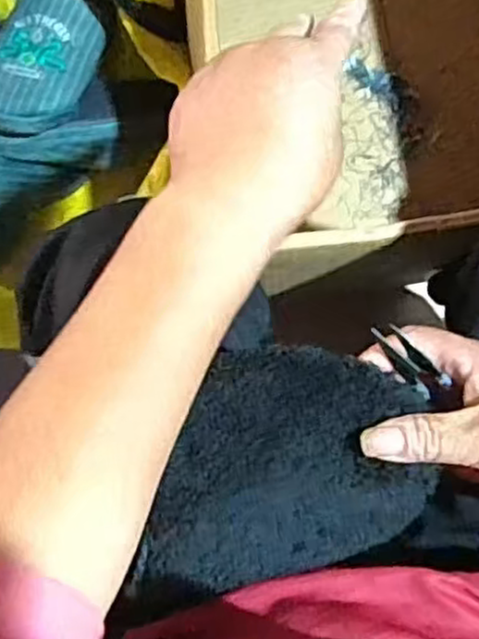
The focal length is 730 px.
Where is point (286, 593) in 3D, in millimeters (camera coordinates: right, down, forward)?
(23, 137, 367)

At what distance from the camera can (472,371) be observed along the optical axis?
365mm

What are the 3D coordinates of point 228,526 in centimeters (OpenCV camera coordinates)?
(-0.6, 10.2, 36.0)

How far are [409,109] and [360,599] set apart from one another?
0.612m

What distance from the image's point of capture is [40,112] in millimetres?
710

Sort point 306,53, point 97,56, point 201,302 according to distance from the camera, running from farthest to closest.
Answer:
point 97,56
point 306,53
point 201,302

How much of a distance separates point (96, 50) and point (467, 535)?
1.957 ft

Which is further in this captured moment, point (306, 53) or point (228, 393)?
point (228, 393)

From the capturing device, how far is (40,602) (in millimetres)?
262

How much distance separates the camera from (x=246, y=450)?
366mm

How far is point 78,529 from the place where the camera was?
0.274 m

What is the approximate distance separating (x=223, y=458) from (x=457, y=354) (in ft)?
0.420

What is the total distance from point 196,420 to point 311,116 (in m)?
0.157

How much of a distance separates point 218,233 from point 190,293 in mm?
29

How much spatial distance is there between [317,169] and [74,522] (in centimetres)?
18.1

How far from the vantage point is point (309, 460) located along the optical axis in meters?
0.364

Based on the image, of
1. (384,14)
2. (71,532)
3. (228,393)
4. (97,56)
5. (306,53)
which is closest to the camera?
(71,532)

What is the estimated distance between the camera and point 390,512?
0.369m

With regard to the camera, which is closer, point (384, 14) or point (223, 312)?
point (223, 312)

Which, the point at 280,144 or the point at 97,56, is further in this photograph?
the point at 97,56

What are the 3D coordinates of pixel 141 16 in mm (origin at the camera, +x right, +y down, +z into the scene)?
(-98, -301, 716)

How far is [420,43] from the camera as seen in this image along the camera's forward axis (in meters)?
0.848

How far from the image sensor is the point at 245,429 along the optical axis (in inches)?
14.50
